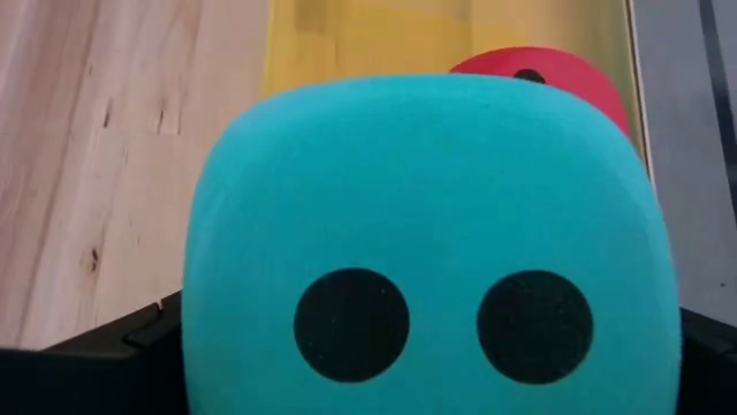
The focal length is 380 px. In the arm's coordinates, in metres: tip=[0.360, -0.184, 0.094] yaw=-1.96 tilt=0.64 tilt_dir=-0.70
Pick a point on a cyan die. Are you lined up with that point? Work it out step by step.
Cyan die: pixel (426, 241)
Where the gripper would land if it went straight down: (406, 272)
Error right in the picture ≈ -0.015 m, ignoring height (the point only appears right of the landing spot because of the viewpoint)
Error up in the picture ≈ 0.000 m
Picture right, in the arm's axes = (cos(yaw), sin(yaw)) = (cos(-1.96), sin(-1.96)) = (-0.379, -0.925)
Picture up, in the arm's axes = (-sin(yaw), cos(yaw)) = (0.925, -0.379)
Move = error right × picture right + error up × picture up = -0.015 × (-0.379, -0.925) + 0.000 × (0.925, -0.379) = (0.006, 0.014) m
Target = tip + move = (0.360, -0.184) + (0.006, 0.014) = (0.366, -0.170) m
Distance to move = √(0.006² + 0.014²) = 0.015 m
Lined up (within 0.02 m)? 0.015 < 0.02, so yes
